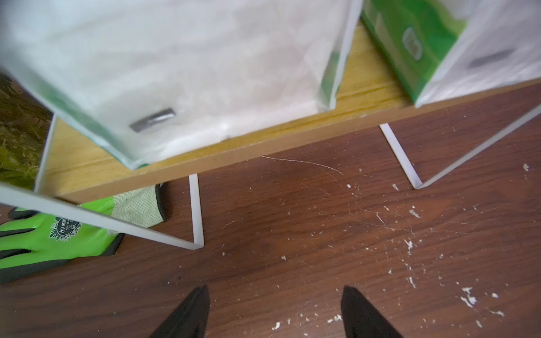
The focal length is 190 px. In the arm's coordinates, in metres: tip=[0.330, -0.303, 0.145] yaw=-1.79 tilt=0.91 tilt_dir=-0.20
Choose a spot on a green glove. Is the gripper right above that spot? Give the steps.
Green glove: at (61, 241)
Where the gripper would land: (274, 282)
Error right in the image: about -0.255 m
Error up in the image: about 0.042 m
Image right, in the arm's axes = (cos(yaw), sin(yaw)) = (cos(-1.79), sin(-1.79)) = (-0.217, -0.976)
Image up, in the arm's axes = (-sin(yaw), cos(yaw)) = (0.976, -0.217)
Move = error right * image right + error up * image up = -0.255 * (-0.217, -0.976) + 0.042 * (0.976, -0.217) = (0.096, 0.240) m
Target = tip + move = (0.330, -0.303) + (0.096, 0.240) = (0.426, -0.063) m
Length of the move = sqrt(0.096^2 + 0.240^2) = 0.258 m
Lined up (within 0.02 m)? 0.258 >= 0.02, so no
